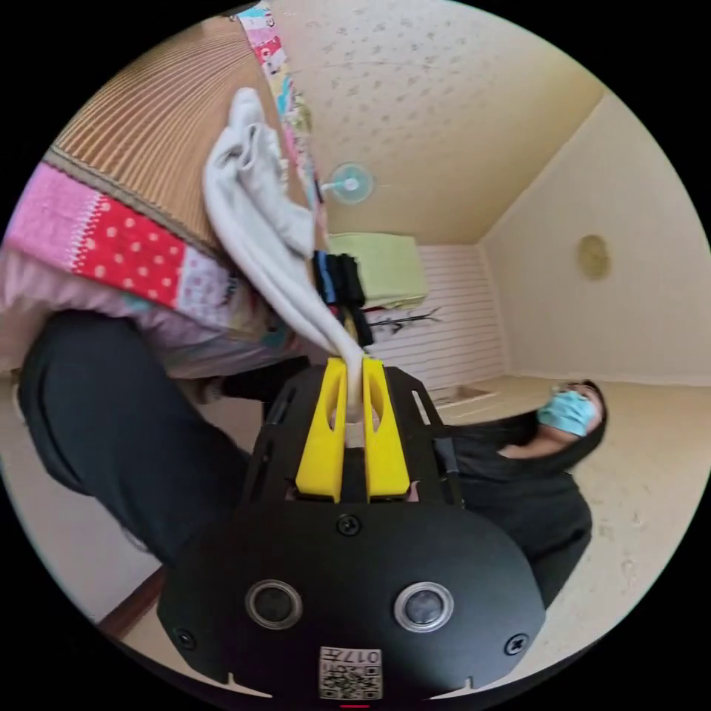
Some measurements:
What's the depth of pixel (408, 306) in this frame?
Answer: Approx. 247.8 centimeters.
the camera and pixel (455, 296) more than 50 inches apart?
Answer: Yep.
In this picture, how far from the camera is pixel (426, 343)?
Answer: Approx. 256.1 centimeters.
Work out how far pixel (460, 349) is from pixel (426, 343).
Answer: Approx. 46.8 centimeters.
